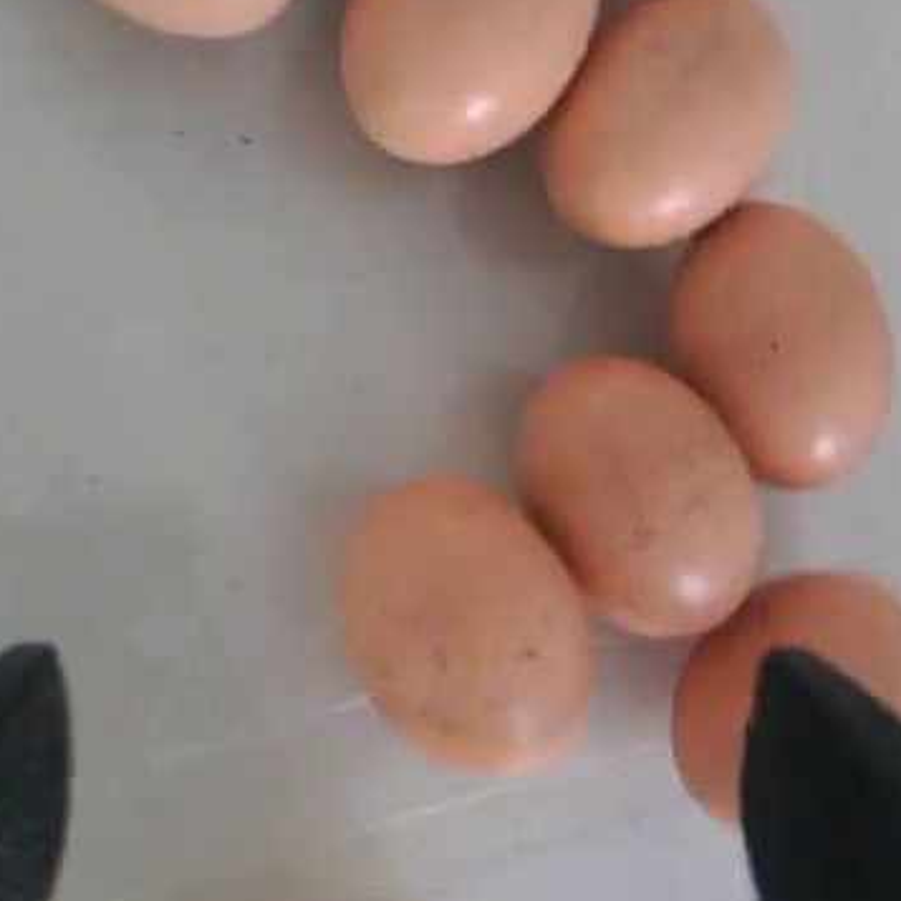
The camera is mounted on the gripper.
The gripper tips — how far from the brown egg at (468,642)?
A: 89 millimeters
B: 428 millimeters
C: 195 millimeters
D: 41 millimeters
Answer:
A
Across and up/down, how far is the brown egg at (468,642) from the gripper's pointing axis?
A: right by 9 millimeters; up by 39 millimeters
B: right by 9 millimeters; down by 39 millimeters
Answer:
B
